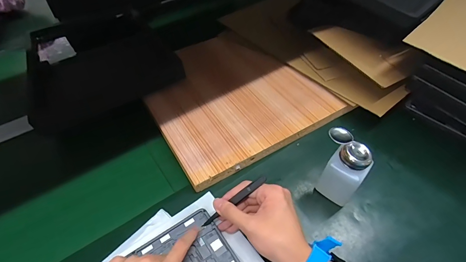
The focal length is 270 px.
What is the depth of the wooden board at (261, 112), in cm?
57.9
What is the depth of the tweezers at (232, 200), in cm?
36.0
